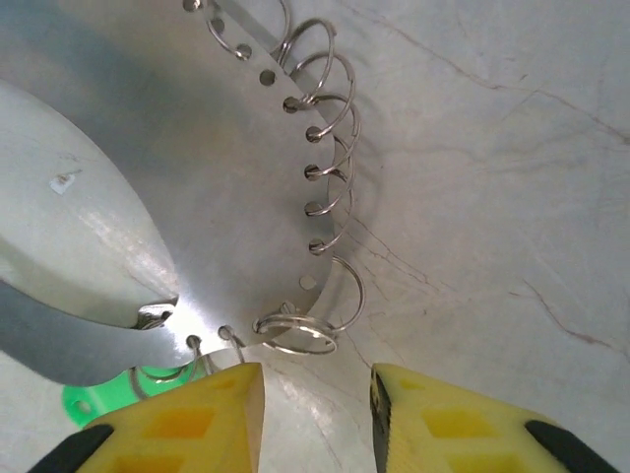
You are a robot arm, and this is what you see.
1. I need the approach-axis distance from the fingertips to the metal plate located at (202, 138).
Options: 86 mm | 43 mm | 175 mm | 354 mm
43 mm
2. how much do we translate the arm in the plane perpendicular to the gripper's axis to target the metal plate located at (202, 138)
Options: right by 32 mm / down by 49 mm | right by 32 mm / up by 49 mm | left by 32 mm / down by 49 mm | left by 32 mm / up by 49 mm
left by 32 mm / up by 49 mm
